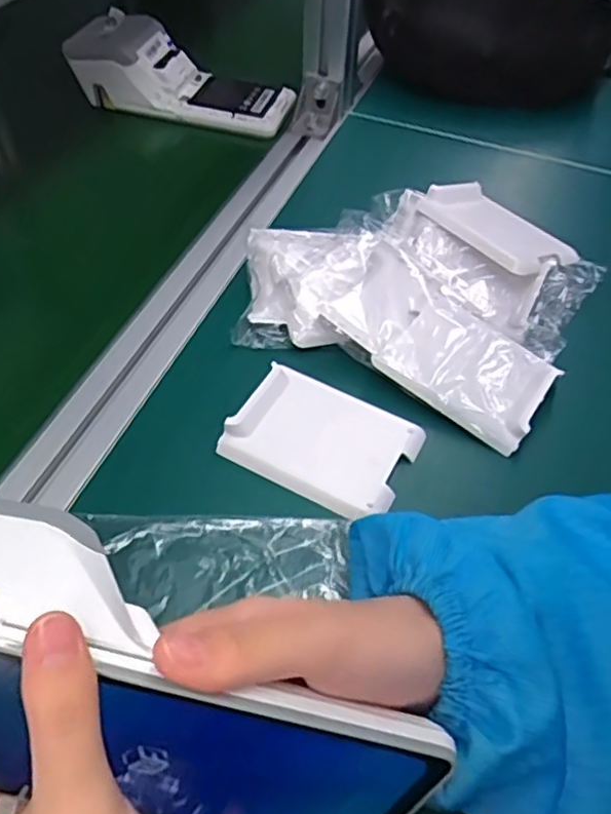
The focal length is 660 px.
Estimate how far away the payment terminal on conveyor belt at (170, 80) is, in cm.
61.3
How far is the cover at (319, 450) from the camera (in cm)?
37.7
